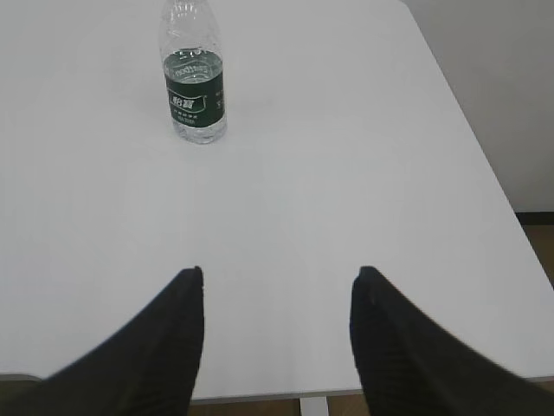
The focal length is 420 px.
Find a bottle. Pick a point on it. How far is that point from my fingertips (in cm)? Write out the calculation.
Where the fingertips would meet: pixel (274, 281), depth ~ 12.1 cm
Bottle: pixel (189, 30), depth ~ 38.8 cm
Forward = object depth - fingertip depth = 38.8 - 12.1 = 26.7 cm
Right of the fingertips ~ -8.0 cm
Down from the fingertips ~ -17.2 cm
Straight-line distance = sqrt(forward**2 + right**2 + down**2) = sqrt(26.7**2 + (-8.0)**2 + (-17.2)**2) = 32.8 cm
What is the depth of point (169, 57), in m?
0.400
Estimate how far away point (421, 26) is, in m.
0.749
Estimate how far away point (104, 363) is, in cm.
7.4
